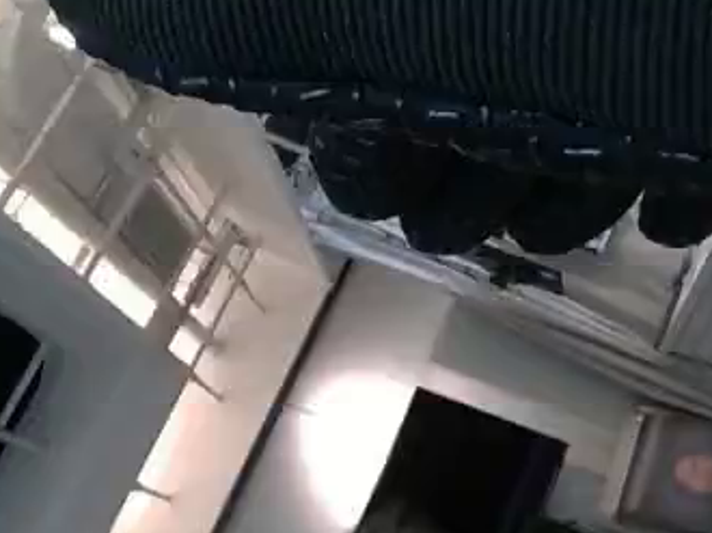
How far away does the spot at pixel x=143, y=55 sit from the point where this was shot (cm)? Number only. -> 9.9
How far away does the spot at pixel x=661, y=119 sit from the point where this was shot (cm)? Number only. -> 8.2
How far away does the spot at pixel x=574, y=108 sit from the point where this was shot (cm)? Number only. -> 8.4
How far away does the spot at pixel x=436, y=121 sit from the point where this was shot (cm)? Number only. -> 9.2
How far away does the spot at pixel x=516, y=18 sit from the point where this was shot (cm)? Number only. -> 8.4
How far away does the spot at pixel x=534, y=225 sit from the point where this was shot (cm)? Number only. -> 13.9
